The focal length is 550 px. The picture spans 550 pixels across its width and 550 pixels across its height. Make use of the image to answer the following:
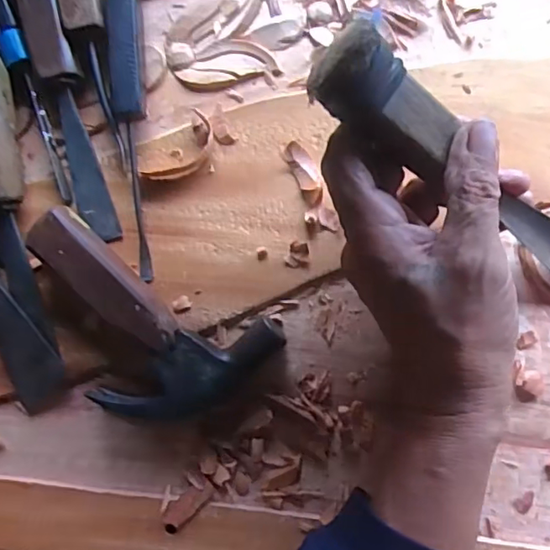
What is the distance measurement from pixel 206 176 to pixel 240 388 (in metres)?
0.129

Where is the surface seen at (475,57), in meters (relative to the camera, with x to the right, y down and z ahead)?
(0.119, -0.129, 0.319)

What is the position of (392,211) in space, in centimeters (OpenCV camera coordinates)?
(5.5, -3.0, 25.3)

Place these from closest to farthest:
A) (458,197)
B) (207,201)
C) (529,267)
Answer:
(458,197), (529,267), (207,201)

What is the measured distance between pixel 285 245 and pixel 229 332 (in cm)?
6.3

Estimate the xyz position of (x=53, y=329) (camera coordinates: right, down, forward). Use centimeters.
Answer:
(-13.6, 3.3, 34.7)

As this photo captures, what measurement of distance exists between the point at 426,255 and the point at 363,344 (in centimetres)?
9.2

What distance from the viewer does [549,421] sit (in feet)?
1.004

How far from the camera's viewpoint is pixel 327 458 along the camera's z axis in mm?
325

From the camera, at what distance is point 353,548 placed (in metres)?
0.263

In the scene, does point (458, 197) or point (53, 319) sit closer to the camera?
point (458, 197)

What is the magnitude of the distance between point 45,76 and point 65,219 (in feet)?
0.285

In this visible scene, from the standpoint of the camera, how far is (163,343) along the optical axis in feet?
1.035

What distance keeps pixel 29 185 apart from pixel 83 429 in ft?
0.515

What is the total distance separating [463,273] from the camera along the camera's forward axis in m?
0.234

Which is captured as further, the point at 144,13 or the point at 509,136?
the point at 144,13

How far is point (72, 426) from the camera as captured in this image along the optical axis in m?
0.349

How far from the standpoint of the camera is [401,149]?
0.252m

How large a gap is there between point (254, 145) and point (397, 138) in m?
0.111

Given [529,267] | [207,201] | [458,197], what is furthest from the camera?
[207,201]

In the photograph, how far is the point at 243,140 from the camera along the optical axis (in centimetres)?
33.6

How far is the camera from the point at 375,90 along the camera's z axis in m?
0.236
